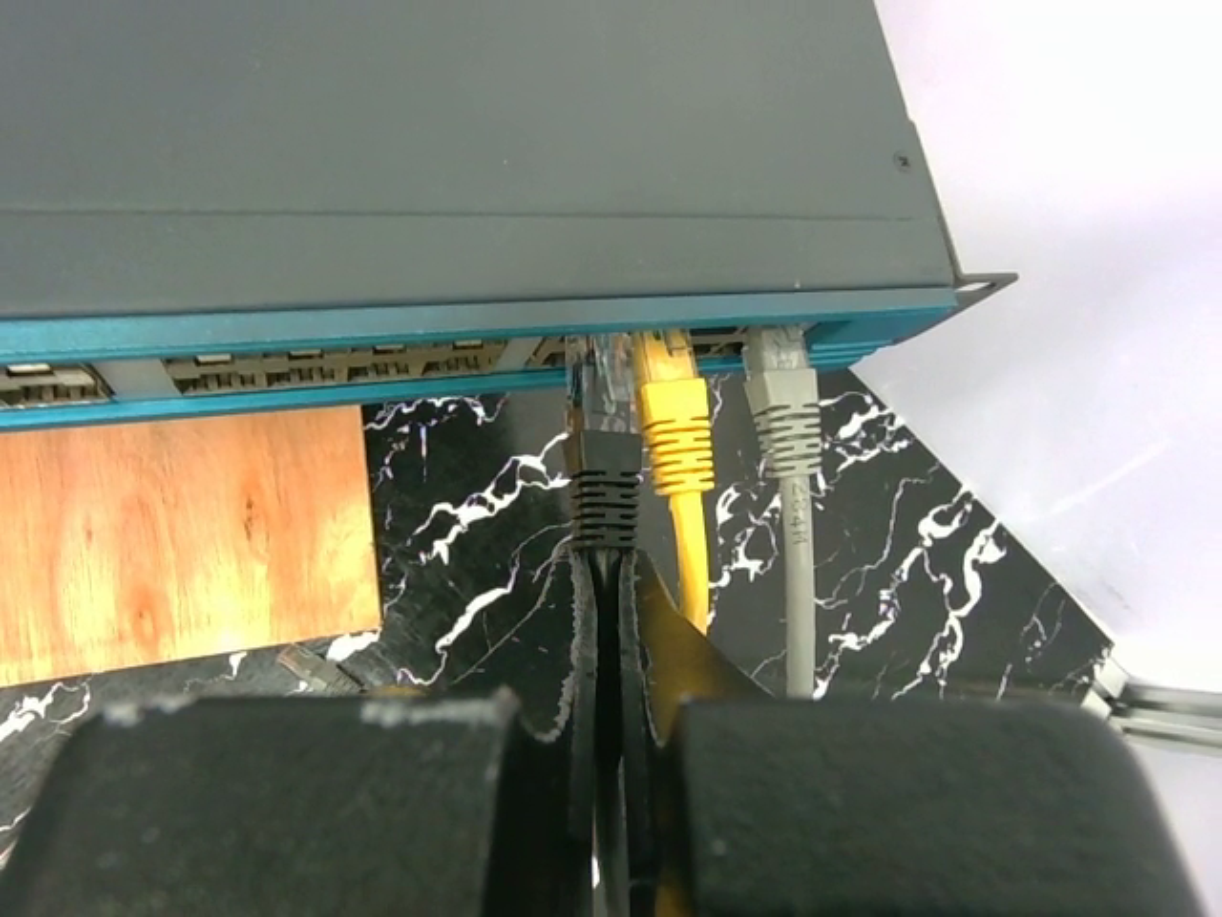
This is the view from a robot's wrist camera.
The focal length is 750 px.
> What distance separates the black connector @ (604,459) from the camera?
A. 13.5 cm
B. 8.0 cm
A
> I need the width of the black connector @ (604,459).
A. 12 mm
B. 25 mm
A
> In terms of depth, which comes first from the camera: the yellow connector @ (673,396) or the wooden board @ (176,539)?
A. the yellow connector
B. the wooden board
A
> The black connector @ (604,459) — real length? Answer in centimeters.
2.1 cm
